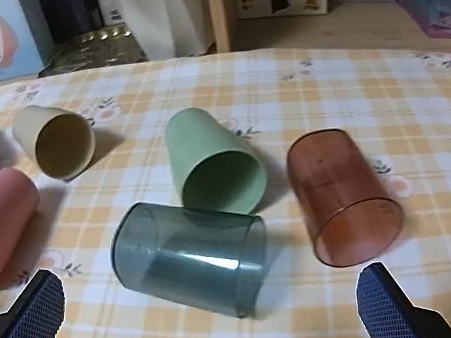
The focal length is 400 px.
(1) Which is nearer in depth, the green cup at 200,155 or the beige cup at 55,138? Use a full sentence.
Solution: Comparing the green cup at 200,155 with the beige cup at 55,138, the nearer to the camera is the green cup.
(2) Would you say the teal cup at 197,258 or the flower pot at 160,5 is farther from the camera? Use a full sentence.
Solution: Of the teal cup at 197,258 and the flower pot at 160,5, the more remote from the camera is the flower pot.
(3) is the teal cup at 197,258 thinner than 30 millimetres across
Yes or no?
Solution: no
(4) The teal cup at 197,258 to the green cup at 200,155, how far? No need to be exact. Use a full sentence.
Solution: The estimated distance from the green cup at 200,155 to the teal cup at 197,258 is 0.09 metres.
